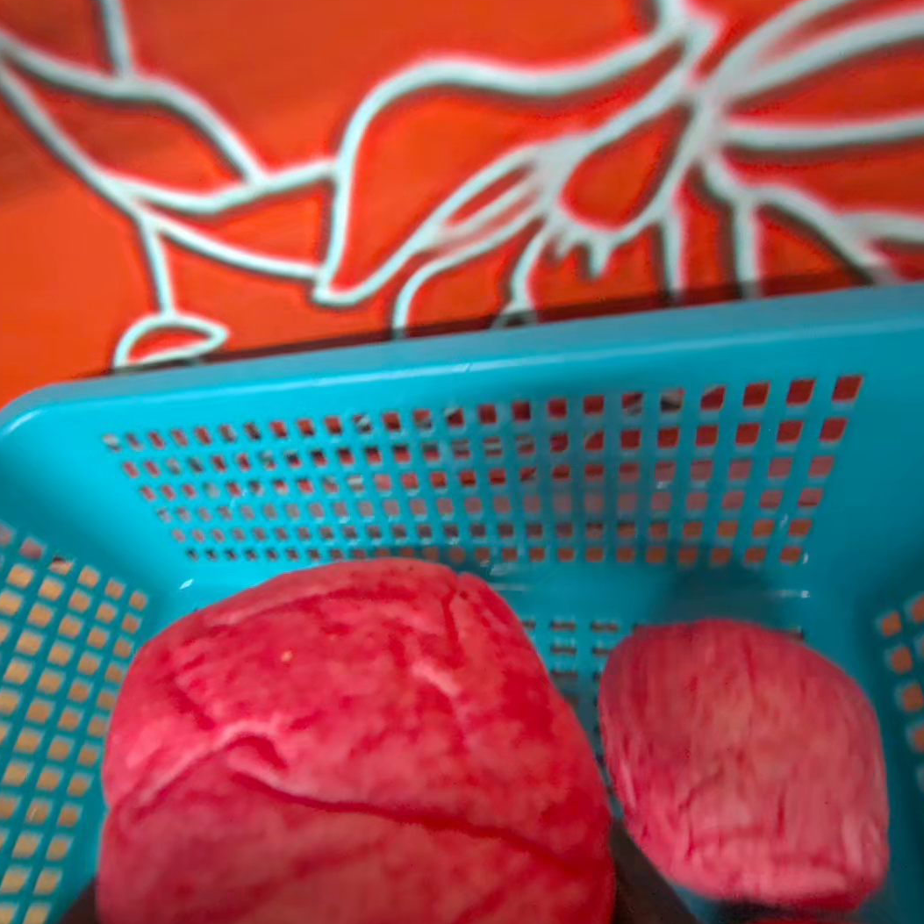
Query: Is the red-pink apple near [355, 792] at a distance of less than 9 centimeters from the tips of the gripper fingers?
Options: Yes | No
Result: Yes
